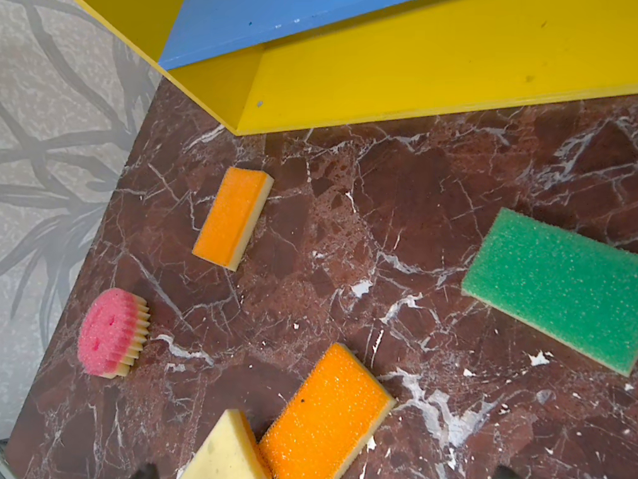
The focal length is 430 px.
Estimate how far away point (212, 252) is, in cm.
51.2
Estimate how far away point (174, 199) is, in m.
0.636
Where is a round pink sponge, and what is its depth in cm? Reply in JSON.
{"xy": [113, 336], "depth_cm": 53.3}
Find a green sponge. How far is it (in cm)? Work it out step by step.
Position in the image: (588, 291)
Edges: (544, 332), (590, 239)
Apparent size = √((590 - 544)² + (332 - 239)²) = 104 px
Physical size ≈ 6.7 cm
Depth = focal length × physical size / apparent size = 430 × 6.7 / 104 = 27.7 cm
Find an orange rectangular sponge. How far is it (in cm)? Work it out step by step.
Position in the image: (340, 406)
Edges: (287, 406), (355, 456)
Apparent size = √((355 - 287)² + (456 - 406)²) = 84 px
Physical size ≈ 7.3 cm
Depth = focal length × physical size / apparent size = 430 × 7.3 / 84 = 37.4 cm
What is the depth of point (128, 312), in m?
0.543
